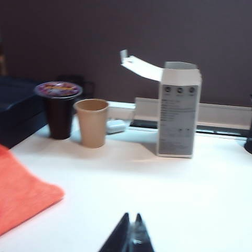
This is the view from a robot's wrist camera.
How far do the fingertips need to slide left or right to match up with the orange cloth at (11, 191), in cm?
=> left 22.0
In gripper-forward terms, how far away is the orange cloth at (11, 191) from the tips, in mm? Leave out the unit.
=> 214
